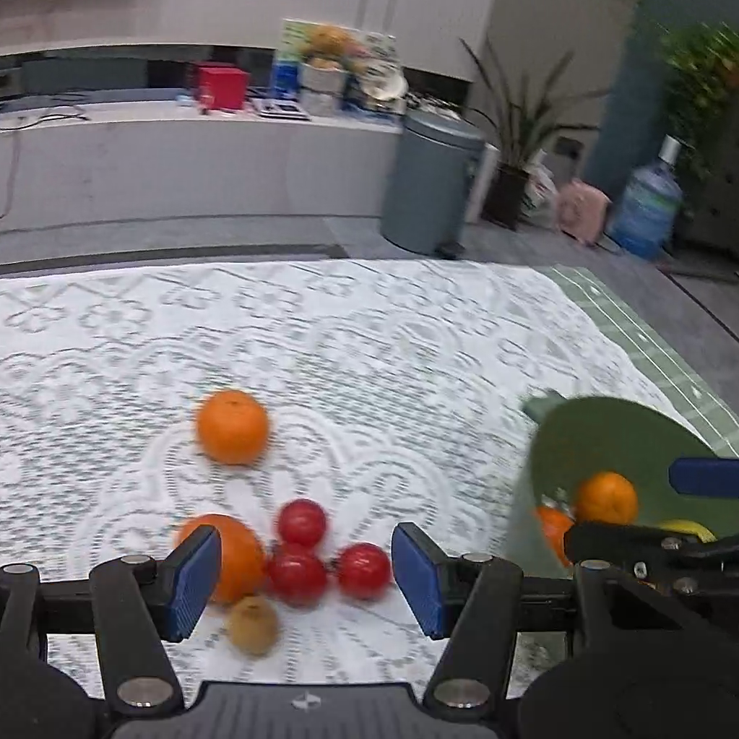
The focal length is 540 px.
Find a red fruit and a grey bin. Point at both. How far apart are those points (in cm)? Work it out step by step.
Red fruit: pixel (365, 568), depth ≈ 26.7 cm
Grey bin: pixel (441, 151), depth ≈ 132.3 cm
Gap in the image plane ≈ 85.4 cm
Depth gap = 132.3 - 26.7 = 105.6 cm
Total distance = √(gap in the image plane² + depth gap²) = √(85.4² + 105.6²) = 135.8 cm
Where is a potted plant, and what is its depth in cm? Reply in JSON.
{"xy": [525, 122], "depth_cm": 162.3}
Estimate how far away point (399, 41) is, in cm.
148.6
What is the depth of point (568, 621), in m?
0.088
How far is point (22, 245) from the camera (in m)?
1.264
